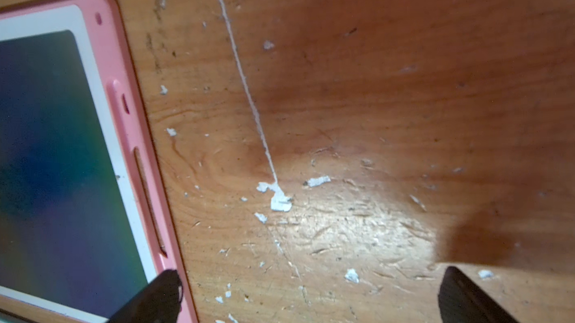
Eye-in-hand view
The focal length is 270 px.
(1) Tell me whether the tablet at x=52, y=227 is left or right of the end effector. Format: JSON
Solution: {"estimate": "left"}
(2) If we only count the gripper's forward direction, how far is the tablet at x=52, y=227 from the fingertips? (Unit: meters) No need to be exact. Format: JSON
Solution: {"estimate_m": 0.07}
